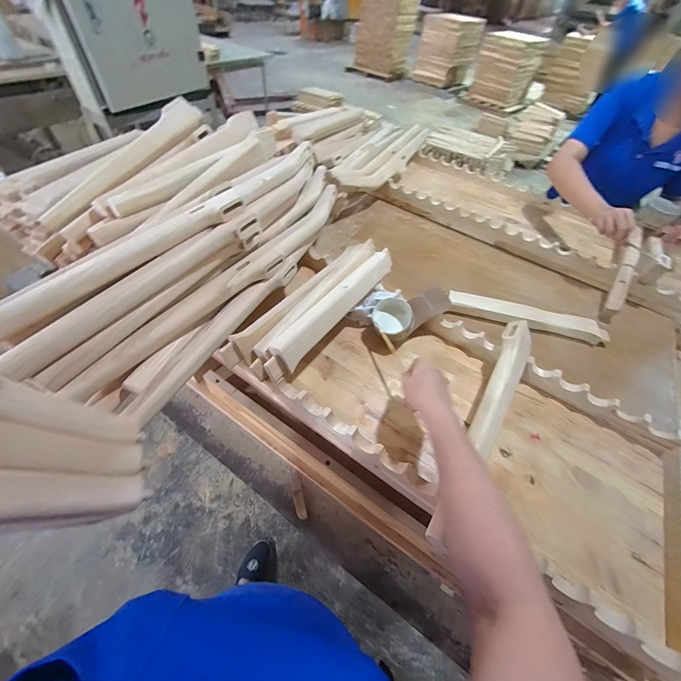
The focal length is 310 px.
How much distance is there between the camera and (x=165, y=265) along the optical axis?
0.481 metres

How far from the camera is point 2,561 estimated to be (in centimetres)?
108.3

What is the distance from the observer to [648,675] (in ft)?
1.277

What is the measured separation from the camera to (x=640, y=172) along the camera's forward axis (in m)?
0.923

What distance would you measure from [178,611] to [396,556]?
44.2 cm

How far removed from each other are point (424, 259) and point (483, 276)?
174 millimetres

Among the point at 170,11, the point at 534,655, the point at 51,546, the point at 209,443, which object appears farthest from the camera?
the point at 170,11

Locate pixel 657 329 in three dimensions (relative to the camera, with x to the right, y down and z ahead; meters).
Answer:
(0.783, -0.028, 0.765)

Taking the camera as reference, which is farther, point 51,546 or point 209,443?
point 51,546

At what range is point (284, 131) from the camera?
1226mm

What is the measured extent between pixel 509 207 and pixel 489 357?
74.0 cm

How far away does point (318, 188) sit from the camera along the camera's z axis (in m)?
0.835

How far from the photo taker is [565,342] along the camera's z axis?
0.714 meters

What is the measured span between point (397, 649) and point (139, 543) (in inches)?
38.53

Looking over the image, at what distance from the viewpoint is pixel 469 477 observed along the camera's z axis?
0.342 m

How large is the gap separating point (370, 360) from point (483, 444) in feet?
0.824

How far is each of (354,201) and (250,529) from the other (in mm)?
1303

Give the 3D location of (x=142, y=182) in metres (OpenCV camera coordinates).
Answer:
(-0.405, -0.324, 0.634)

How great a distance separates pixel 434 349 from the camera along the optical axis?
660 millimetres

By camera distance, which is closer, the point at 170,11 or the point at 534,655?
the point at 534,655

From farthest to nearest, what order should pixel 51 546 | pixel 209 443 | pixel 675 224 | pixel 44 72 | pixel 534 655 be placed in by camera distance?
pixel 44 72 > pixel 51 546 > pixel 675 224 > pixel 209 443 > pixel 534 655

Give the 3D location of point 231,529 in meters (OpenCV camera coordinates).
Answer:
(-0.428, 0.741, 1.215)

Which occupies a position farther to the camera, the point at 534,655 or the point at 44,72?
the point at 44,72
